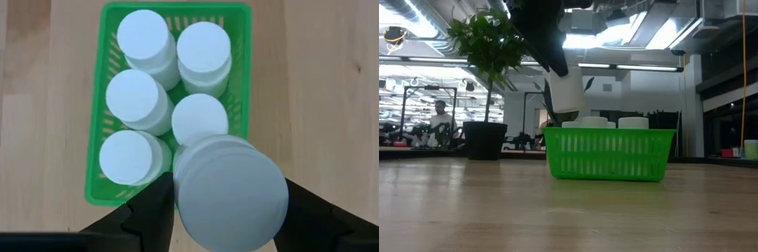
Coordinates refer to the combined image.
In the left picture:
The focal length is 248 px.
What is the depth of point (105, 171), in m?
0.16
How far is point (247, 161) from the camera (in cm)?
7.9
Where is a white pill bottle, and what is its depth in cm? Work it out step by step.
Pixel: (231, 194)
Edge pixels: (178, 211), (282, 176)
Size in pixels = sqrt((282 - 178)^2 + (211 - 176)^2) = 110 px
Physical size ≈ 3.5 cm
Depth = focal length * physical size / size in pixels = 248 * 3.5 / 110 = 7.9 cm
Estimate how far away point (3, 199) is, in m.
0.24
